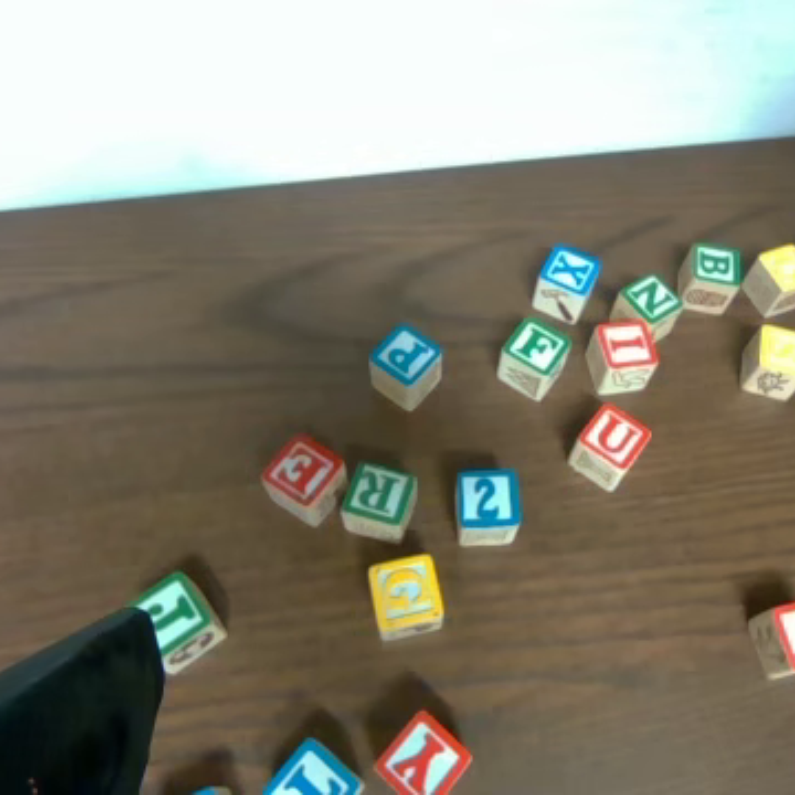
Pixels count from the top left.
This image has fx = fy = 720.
Prompt: If a tool must reach the yellow block seen at (785, 354) from the side facing the red-edged block seen at (303, 475), is that right or left, from the camera's view?
Response: left

Prompt: If the photo were cut vertically halfway between the yellow block seen at (785, 354) and the blue-edged block seen at (319, 762), would the blue-edged block seen at (319, 762) be on the left or right piece?
Response: left

Prompt: In the camera's view, would moving the gripper a little to the right bring it sideways nearer to the red-edged block seen at (303, 475)?
Response: no

Prompt: Scanning the photo from top to bottom, do you reach the red-edged block seen at (303, 475) after the blue-edged block seen at (319, 762)?
Response: no

